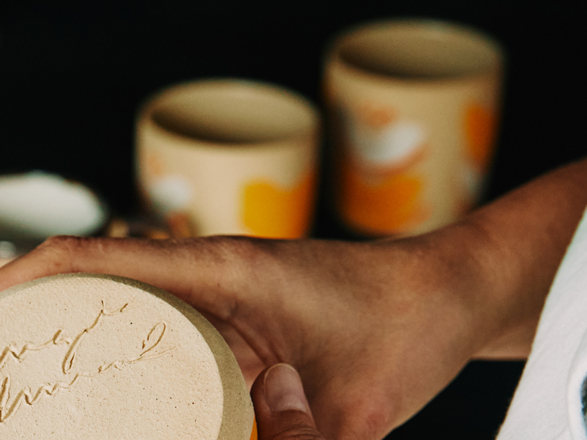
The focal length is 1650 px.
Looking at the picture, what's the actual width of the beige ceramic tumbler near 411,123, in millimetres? About 74 millimetres across.
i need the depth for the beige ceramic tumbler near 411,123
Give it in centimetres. 69.5 centimetres or so.
